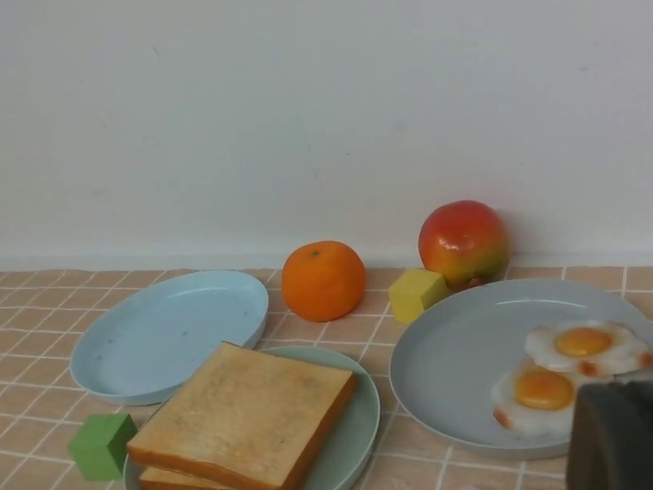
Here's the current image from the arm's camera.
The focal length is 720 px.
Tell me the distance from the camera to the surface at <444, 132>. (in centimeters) 62.0
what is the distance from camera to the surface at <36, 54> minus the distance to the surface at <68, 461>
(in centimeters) 17.7
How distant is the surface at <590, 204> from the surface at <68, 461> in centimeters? 47.3
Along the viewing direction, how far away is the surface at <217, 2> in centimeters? 63.5
